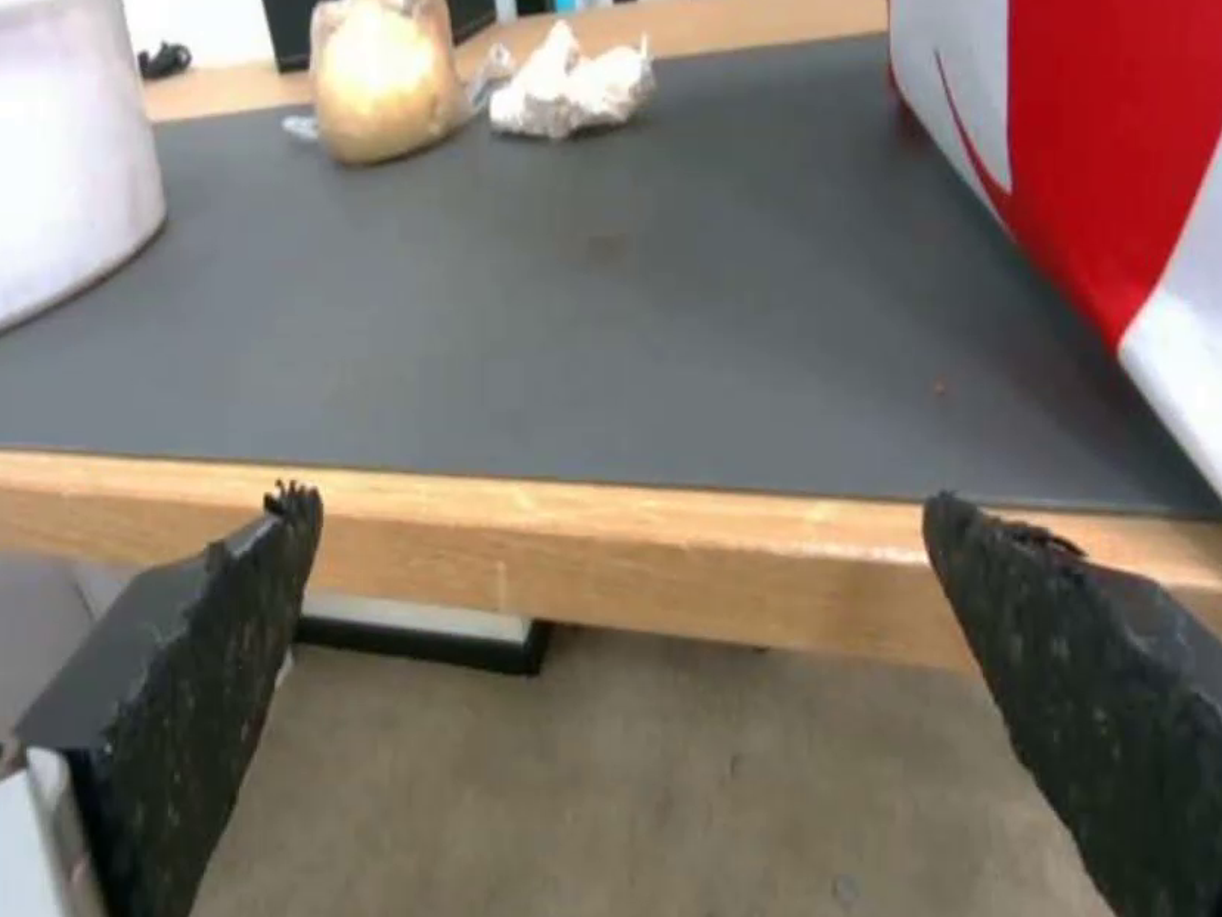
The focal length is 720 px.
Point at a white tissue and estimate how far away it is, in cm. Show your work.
Location: (565, 92)
Opposite edges: (517, 73), (645, 98)
Apparent span = √((645 - 517)² + (98 - 73)²) = 130 px
True span ≈ 6.9 cm
Depth = focal length × true span / apparent span = 720 × 6.9 / 130 = 38.2 cm
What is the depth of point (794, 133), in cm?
35.1
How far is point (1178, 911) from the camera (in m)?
0.075
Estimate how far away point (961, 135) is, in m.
0.208
